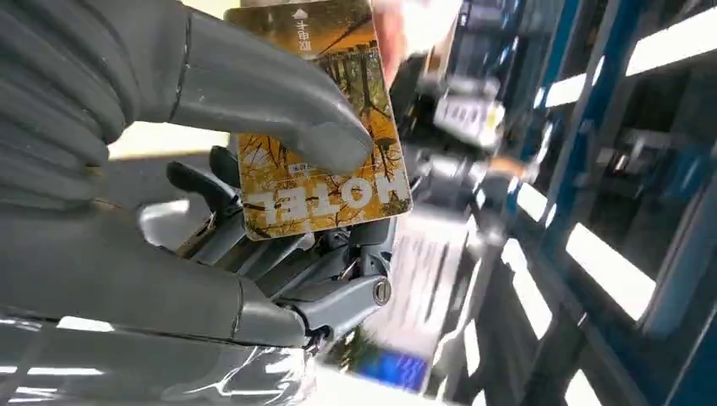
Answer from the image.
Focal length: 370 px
Is distance camera to the spot at pixel <445, 138> smaller than 1 meter?
[A] Yes
[B] No
Answer: B
